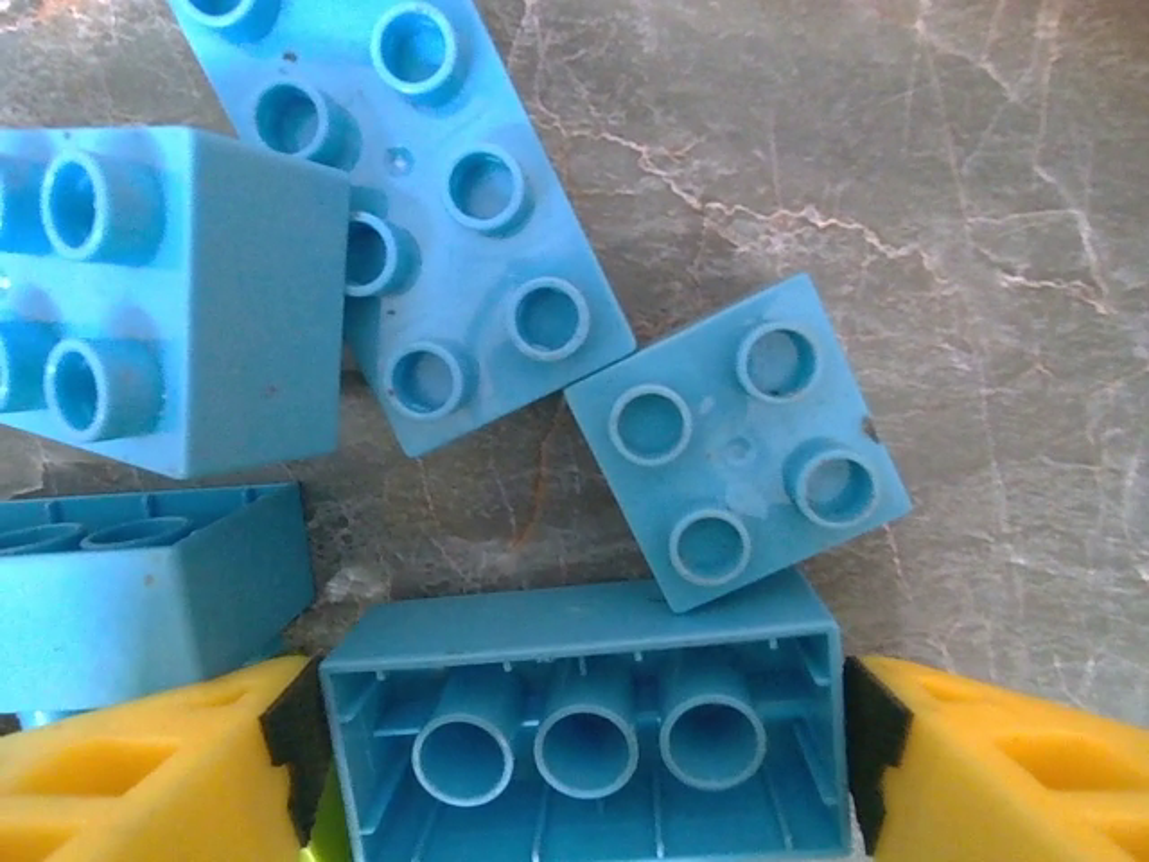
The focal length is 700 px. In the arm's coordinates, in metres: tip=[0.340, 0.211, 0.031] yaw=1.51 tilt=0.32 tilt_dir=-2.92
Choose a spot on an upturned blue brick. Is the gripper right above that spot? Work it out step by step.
Upturned blue brick: at (584, 710)
Going straight down, the gripper lands at: (584, 689)
Gap right in the picture: about 0.001 m
Gap up in the picture: about 0.001 m
Picture right, in the arm's axes = (cos(yaw), sin(yaw)) = (cos(1.51), sin(1.51)) = (0.061, 0.998)
Picture up, in the arm's axes = (-sin(yaw), cos(yaw)) = (-0.998, 0.061)
Move = gap right * picture right + gap up * picture up = 0.001 * (0.061, 0.998) + 0.001 * (-0.998, 0.061) = (-0.001, 0.001) m
Target = tip + move = (0.340, 0.211) + (-0.001, 0.001) = (0.339, 0.212) m
Length of the move = sqrt((-0.001)^2 + 0.001^2) = 0.001 m
Lined up (within 0.02 m)? 0.001 < 0.02, so yes
